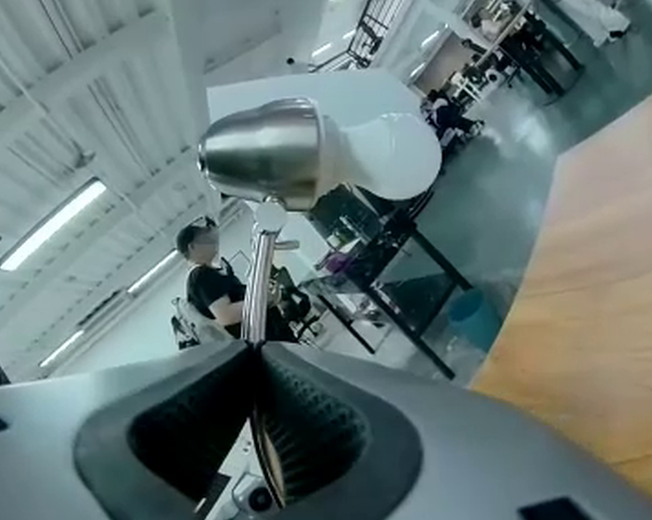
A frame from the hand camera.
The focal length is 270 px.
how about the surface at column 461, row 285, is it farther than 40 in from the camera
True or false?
True.
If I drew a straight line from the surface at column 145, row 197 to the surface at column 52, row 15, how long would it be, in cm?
230.3 cm.
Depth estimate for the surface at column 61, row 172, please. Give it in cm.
154.2 cm.
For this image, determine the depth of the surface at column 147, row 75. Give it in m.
1.567 m.
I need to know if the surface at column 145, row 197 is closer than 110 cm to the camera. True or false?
False.
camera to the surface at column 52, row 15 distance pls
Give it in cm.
63.8 cm.
